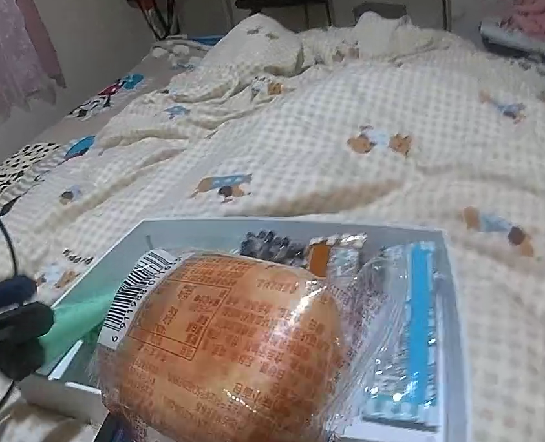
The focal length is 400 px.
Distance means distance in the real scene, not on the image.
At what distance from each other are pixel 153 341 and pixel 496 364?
0.21 metres

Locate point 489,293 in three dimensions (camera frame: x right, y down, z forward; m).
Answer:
(0.163, 0.044, 0.263)

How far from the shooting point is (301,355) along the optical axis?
0.248ft

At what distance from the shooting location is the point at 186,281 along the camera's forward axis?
0.10 metres

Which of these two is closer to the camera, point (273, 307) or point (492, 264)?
point (273, 307)

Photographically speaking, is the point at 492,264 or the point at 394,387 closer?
the point at 394,387

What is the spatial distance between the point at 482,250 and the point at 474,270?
26mm

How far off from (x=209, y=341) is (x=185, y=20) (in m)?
2.58

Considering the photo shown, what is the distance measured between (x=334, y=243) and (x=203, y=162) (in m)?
0.28

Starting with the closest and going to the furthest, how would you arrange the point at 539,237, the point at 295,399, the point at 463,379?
the point at 295,399 < the point at 463,379 < the point at 539,237

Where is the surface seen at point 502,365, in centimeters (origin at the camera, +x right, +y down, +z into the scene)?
(14.3, 7.7, 20.3)

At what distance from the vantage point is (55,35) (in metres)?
1.48

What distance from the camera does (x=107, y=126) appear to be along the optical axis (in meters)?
0.76

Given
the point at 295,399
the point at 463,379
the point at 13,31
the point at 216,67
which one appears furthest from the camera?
the point at 13,31

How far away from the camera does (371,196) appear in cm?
39.9

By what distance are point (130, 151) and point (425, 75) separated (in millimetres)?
472

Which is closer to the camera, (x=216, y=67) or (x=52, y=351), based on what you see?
(x=52, y=351)

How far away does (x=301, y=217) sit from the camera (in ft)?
1.24

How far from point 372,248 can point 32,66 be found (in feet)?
5.53

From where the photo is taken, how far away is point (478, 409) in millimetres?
180

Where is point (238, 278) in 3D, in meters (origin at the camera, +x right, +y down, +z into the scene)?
(-0.008, 0.014, 0.096)

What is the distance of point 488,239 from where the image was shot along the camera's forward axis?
30.6 cm

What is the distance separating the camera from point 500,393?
18.6 centimetres
